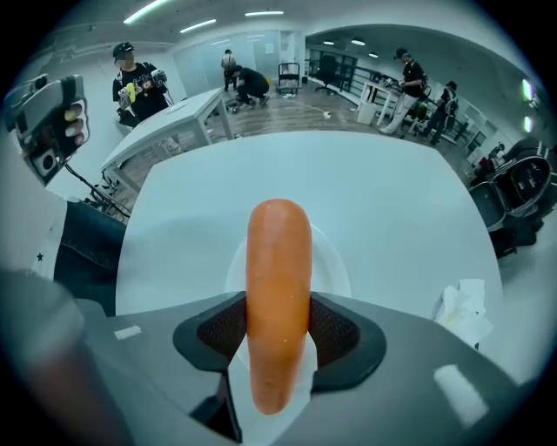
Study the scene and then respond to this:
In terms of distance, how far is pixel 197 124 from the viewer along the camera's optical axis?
429 millimetres

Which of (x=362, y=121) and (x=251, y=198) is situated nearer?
(x=251, y=198)

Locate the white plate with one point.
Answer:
(335, 262)

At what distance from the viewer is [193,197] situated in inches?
8.12

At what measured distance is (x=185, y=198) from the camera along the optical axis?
20.7cm

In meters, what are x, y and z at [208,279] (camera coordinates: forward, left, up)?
(0.148, 0.089, -0.069)

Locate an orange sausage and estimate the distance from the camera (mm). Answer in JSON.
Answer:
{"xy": [278, 288], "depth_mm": 75}

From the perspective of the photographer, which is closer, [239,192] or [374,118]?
[239,192]

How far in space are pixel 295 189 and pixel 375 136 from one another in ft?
1.04

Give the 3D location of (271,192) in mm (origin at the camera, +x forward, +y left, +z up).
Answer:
(200, 11, 49)

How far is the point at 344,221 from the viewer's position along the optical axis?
0.17m

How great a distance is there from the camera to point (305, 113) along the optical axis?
6.039 ft

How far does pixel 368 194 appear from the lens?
19.2cm

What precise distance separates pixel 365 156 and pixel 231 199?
287mm

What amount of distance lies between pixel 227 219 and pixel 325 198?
14.9 centimetres

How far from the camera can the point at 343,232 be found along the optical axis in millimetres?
166

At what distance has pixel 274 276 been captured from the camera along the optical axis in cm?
7.6

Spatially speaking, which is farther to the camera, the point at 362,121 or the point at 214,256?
the point at 362,121

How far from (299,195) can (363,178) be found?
0.13m
